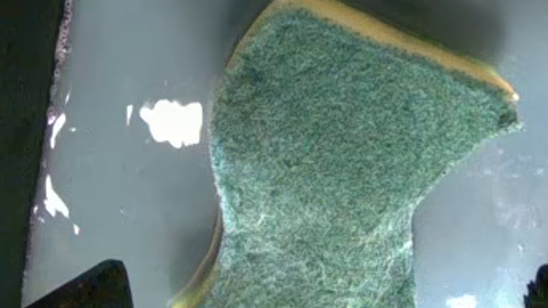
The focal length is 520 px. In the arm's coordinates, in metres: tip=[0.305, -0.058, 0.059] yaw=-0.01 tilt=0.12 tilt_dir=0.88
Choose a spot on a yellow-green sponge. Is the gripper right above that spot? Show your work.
Yellow-green sponge: at (352, 107)
Going straight down, the gripper lands at: (318, 205)
Gap right in the image ≈ 0.008 m
Gap up in the image ≈ 0.025 m
Image right, in the arm's axes = (cos(yaw), sin(yaw)) = (cos(-0.01), sin(-0.01)) = (1.000, -0.010)
Image up, in the arm's axes = (-sin(yaw), cos(yaw)) = (0.010, 1.000)
Move = gap right × image right + gap up × image up = 0.008 × (1.000, -0.010) + 0.025 × (0.010, 1.000) = (0.008, 0.025) m
New position = tip + move = (0.305, -0.058) + (0.008, 0.025) = (0.313, -0.033) m
Distance to move = √(0.008² + 0.025²) = 0.026 m
Lined up (within 0.02 m)? 0.026 ≥ 0.02, so no
